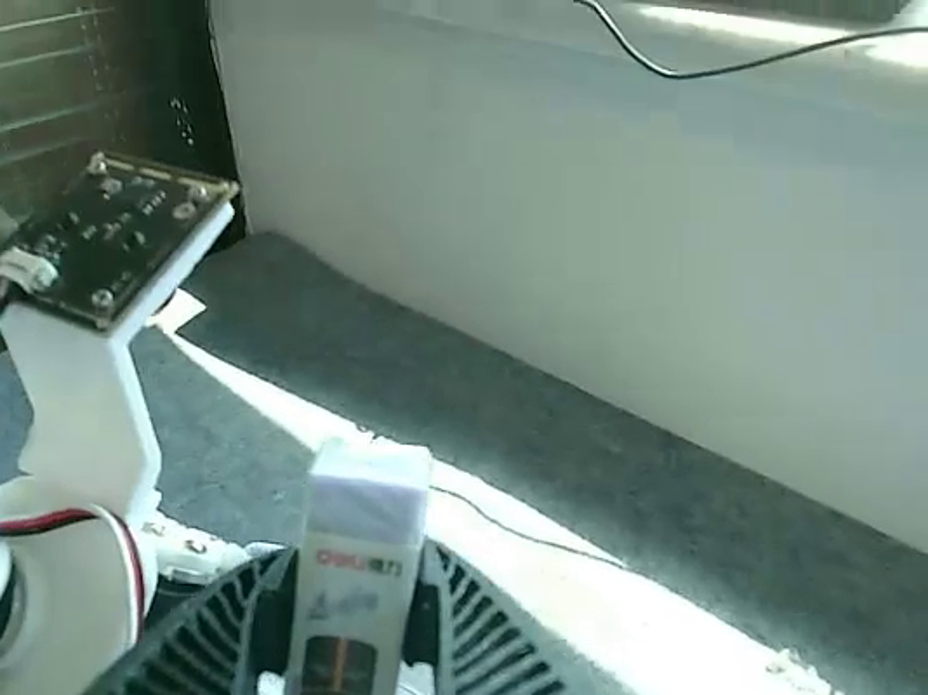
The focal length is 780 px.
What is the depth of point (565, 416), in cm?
56.3
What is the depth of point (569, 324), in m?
0.561
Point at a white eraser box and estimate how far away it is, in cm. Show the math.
Location: (358, 523)
Edges: (290, 633), (402, 646)
Apparent span = √((402 − 290)² + (646 − 633)²) = 113 px
True span ≈ 1.7 cm
Distance = focal length × true span ÷ apparent span = 780 × 1.7 ÷ 113 = 11.7 cm
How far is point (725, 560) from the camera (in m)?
0.461
